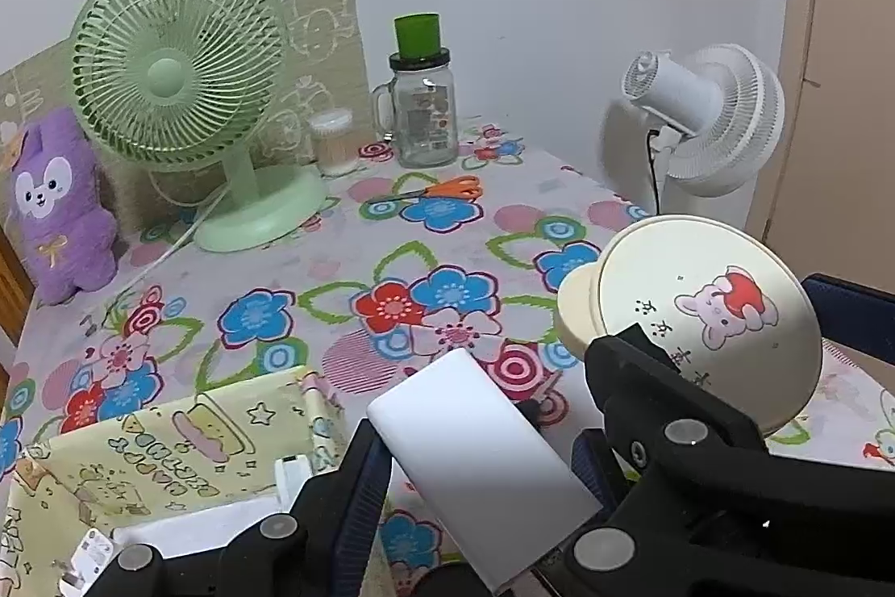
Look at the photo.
In a y-up frame laid over the photo, is the y component of the offset vector from the white rectangular charger block at pixel 483,469 toward the green lid negative or positive? positive
Plotting raw top-origin pixel (x, y) centers on a standard y-up chart, which point sits nearer the chart's bottom, the white rectangular charger block at pixel 483,469 or the green lid? the green lid
If depth is the z coordinate along the optical axis, pointing away from the lens, is the depth of the green lid lower than that of the white rectangular charger block at pixel 483,469? no
A time-of-flight sensor at the camera times light round trips. Which gives the shorter round trip: the white rectangular charger block at pixel 483,469 or the green lid? the white rectangular charger block
